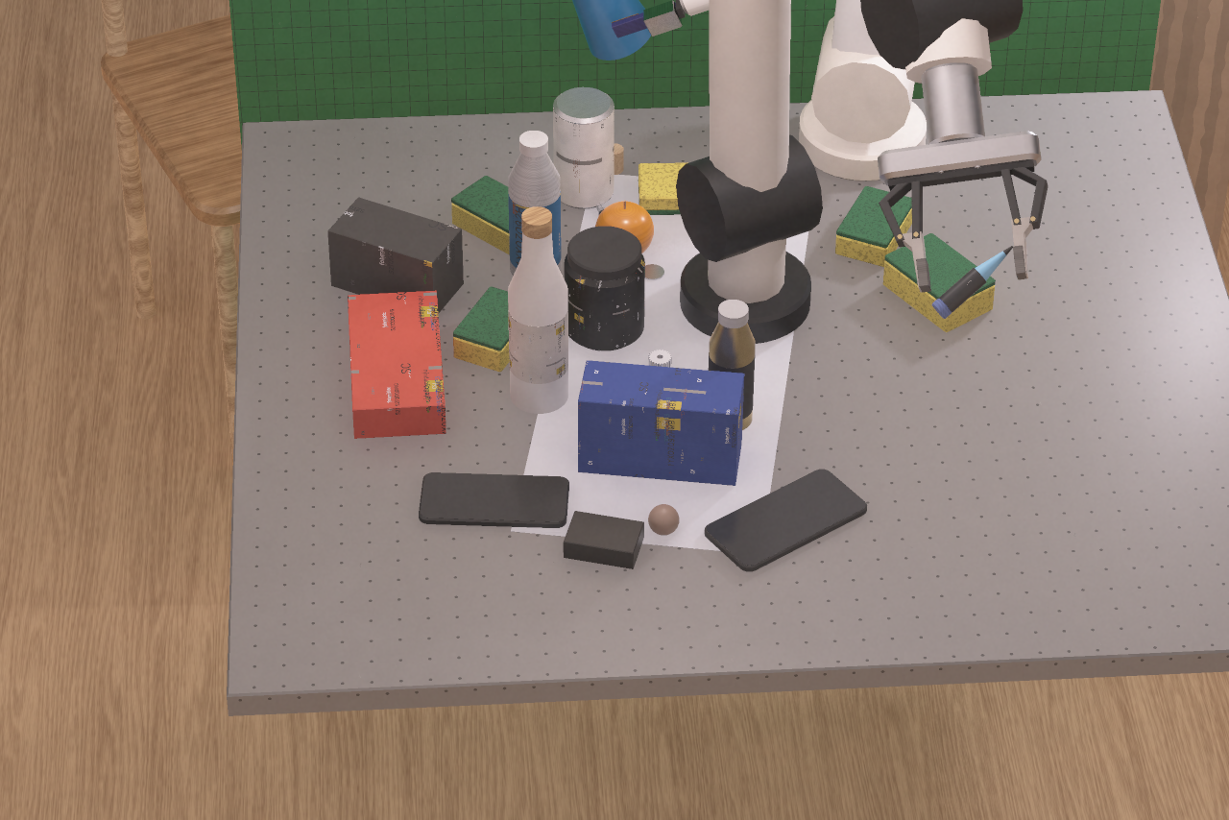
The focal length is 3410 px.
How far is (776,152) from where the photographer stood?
3.443m

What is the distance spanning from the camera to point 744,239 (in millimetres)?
3473

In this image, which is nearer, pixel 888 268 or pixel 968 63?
pixel 968 63

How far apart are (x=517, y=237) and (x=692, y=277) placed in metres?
0.191

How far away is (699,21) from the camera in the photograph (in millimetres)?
3922

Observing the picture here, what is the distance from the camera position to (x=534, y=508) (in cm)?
335.3

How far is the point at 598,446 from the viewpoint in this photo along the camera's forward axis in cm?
337.9

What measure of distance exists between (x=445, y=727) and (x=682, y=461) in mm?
1036

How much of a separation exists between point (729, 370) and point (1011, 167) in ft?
1.328

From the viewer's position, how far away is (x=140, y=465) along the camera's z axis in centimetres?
468.6

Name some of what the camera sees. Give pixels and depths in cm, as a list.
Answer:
- box [660,422]: 334.9 cm
- ball [663,519]: 331.6 cm

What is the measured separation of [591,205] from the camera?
12.228 feet

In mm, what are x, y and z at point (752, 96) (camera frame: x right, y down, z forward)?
(137, -312, 3392)

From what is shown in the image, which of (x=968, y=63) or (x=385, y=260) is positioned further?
(x=385, y=260)

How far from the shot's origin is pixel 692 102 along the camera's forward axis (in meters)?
3.996

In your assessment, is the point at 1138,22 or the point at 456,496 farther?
the point at 1138,22

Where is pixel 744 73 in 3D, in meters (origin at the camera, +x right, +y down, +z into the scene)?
(0.129, -0.333, 3.374)

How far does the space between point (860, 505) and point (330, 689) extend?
22.21 inches
